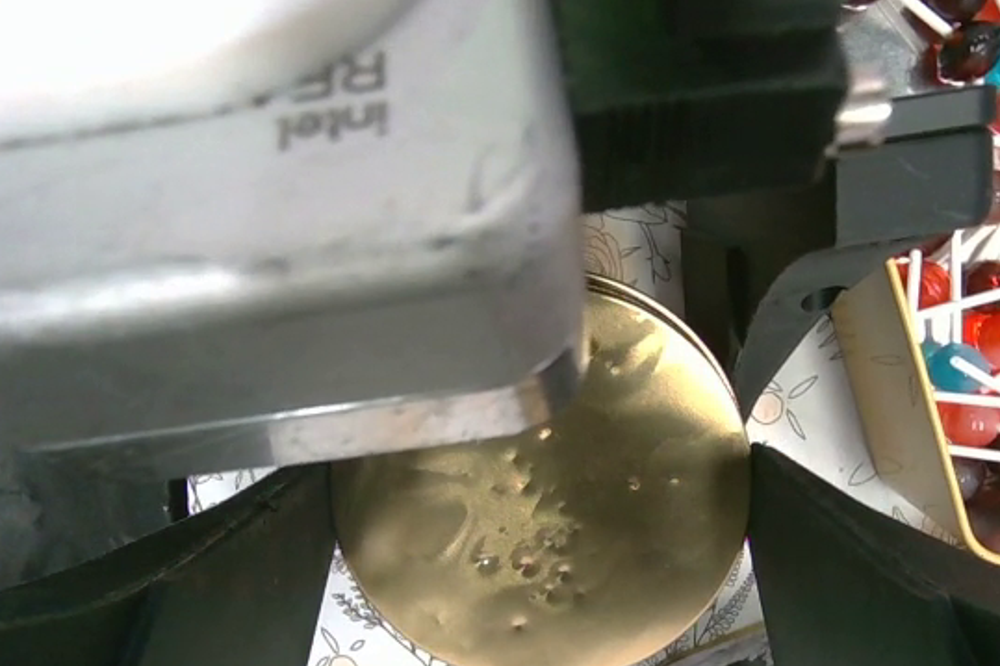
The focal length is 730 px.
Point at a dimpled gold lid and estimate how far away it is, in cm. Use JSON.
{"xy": [544, 557], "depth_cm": 14.1}
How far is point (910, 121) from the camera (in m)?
0.090
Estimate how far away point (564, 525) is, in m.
0.140
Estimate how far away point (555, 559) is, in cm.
14.1
